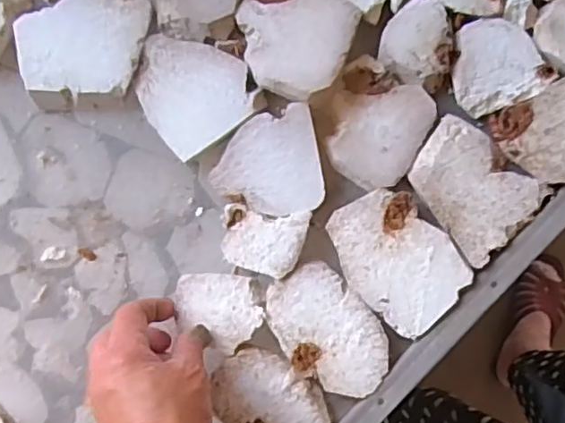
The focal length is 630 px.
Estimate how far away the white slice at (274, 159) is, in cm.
42.3
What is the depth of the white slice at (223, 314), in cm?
43.2
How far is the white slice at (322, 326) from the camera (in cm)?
43.4
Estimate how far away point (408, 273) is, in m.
0.427
